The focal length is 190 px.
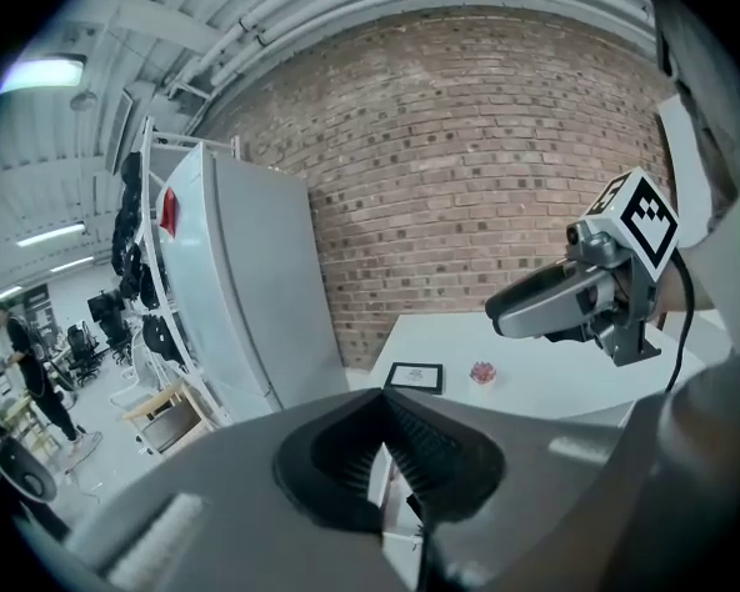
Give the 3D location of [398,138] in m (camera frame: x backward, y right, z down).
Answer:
(-0.693, 0.121, -0.713)

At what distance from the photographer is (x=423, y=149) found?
0.679 metres

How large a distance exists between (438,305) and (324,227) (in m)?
0.707

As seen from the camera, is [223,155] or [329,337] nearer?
[223,155]

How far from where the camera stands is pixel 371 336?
106.3cm

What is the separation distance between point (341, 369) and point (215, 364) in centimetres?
69.5

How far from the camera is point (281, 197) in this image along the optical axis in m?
0.695

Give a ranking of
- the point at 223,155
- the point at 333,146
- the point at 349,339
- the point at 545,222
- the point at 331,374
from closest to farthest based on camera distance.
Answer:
1. the point at 223,155
2. the point at 545,222
3. the point at 333,146
4. the point at 331,374
5. the point at 349,339

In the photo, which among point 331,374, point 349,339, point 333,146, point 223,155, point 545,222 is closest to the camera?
point 223,155

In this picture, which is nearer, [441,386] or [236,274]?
[441,386]

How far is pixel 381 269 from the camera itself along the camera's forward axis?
919 millimetres

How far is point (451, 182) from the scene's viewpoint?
2.267ft

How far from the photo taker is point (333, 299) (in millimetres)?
1071

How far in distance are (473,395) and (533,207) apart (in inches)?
31.10

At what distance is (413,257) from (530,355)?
612mm

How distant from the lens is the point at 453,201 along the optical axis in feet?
2.346

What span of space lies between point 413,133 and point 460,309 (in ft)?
2.778

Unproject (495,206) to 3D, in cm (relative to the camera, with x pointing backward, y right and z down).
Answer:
(-65.9, 52.9, -38.0)

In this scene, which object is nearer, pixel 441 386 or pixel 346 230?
pixel 441 386

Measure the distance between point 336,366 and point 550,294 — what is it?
1.098m

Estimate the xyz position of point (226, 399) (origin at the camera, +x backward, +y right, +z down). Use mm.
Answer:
(-739, -710, 509)

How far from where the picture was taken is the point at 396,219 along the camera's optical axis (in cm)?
82.0

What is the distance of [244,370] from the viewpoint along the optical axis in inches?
21.85
